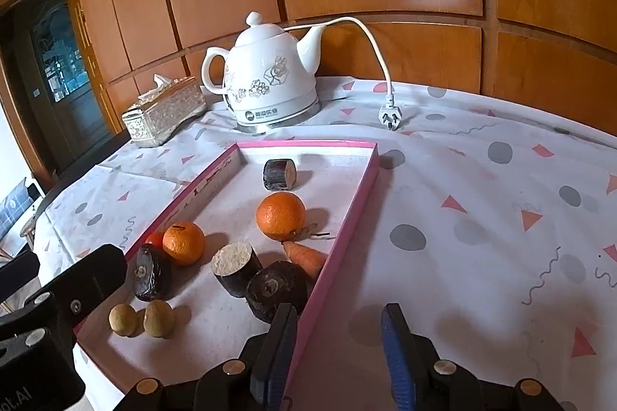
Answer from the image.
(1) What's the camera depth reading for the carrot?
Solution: The z-distance from the camera to the carrot is 21.1cm.
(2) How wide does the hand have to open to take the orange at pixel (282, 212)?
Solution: In reality, the orange at pixel (282, 212) is 4.0cm wide.
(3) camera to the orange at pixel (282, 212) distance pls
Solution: The camera's distance to the orange at pixel (282, 212) comes out to 22.8cm.
